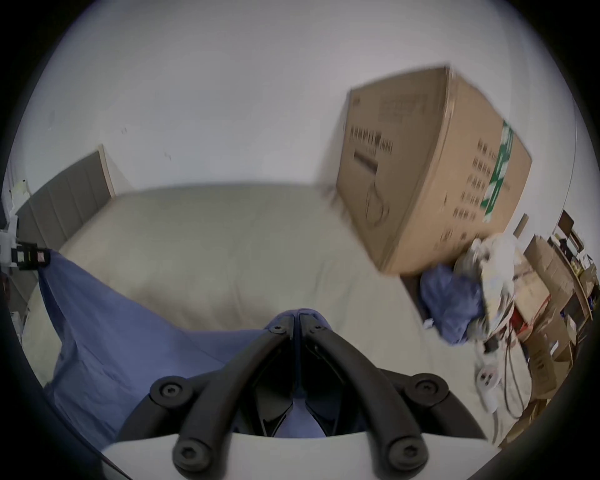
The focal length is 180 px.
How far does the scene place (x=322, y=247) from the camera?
0.493 meters

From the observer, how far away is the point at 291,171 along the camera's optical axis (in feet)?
2.815

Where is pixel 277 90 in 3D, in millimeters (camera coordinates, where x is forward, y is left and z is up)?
(603, 101, 672)

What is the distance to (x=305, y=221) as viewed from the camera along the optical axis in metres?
0.592

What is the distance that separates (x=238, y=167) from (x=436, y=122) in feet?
2.765

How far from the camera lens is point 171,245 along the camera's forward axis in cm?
43.7

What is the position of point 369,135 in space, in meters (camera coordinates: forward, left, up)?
(0.485, -0.224, 0.342)

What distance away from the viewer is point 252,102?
631mm

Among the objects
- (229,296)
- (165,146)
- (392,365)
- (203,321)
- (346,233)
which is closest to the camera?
(392,365)

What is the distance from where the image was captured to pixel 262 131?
723 mm

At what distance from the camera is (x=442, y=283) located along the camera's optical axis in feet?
1.116

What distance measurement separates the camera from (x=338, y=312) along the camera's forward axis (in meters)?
0.336

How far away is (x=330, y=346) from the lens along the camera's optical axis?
0.230ft

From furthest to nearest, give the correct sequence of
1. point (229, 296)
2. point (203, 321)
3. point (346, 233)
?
point (346, 233), point (229, 296), point (203, 321)

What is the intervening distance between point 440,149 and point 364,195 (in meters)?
0.316

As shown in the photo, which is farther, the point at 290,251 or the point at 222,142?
the point at 222,142

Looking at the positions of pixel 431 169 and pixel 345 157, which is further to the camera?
pixel 345 157

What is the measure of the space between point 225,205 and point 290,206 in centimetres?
25.0

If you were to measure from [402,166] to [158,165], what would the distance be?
3.746ft

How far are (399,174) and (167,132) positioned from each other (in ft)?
3.463

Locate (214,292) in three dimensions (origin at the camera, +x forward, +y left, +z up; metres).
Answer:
(0.343, 0.183, -0.111)

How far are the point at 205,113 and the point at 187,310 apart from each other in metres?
0.850
